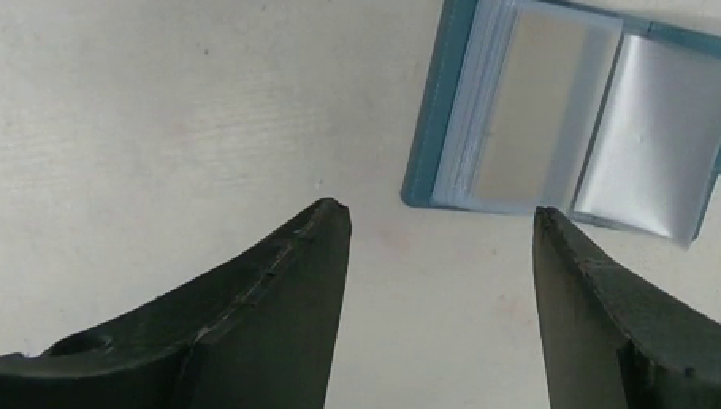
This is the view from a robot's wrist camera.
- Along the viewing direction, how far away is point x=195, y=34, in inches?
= 10.4
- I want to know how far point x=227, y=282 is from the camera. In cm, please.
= 10.2
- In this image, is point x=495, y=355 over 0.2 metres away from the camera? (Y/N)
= Y
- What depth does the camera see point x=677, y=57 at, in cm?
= 29.1
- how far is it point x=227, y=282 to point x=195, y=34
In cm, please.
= 18.5
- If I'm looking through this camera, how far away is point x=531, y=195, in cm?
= 31.7
